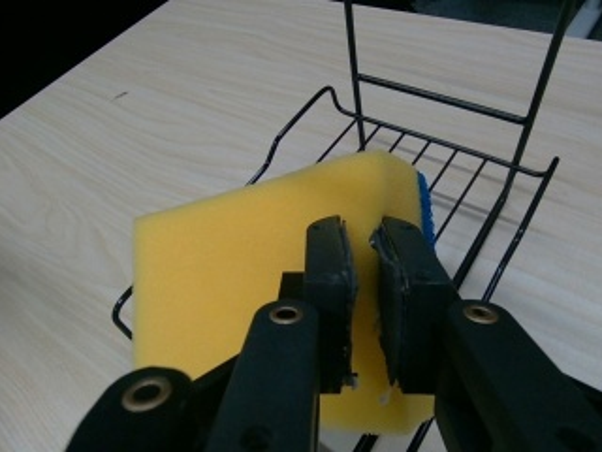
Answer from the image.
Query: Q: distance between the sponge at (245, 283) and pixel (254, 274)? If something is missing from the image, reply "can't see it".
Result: 0.005 metres
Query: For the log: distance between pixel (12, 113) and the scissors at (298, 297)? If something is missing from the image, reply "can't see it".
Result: can't see it
